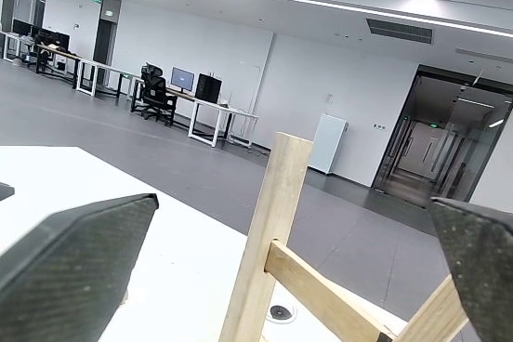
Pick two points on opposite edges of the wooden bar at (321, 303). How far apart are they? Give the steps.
Physical span ≈ 2.6 cm
Edges: (312, 313), (337, 287)
Span in the image = √((337 - 312)² + (313 - 287)²) = 36 px
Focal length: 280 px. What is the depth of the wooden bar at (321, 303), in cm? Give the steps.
Depth = focal length × physical span / span in the image = 280 × 2.6 / 36 = 20.2 cm
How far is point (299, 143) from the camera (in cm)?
23.3
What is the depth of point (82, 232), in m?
0.061
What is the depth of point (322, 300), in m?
0.203
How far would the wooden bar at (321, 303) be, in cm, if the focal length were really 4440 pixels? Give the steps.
Depth = focal length × physical span / span in the image = 4440 × 2.6 / 36 = 320.7 cm
